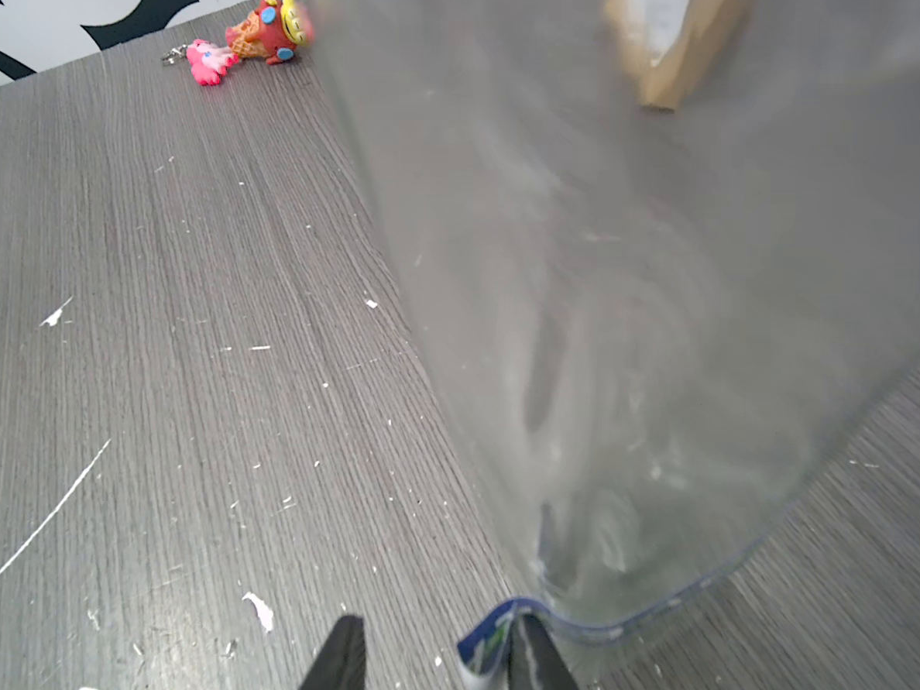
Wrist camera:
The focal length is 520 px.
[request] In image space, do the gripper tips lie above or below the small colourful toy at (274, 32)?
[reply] below
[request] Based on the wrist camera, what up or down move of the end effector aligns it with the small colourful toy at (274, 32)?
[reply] up by 0.106 metres
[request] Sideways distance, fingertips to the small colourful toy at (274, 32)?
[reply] left by 0.142 metres
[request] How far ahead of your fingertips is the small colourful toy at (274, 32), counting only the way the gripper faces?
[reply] about 0.403 metres
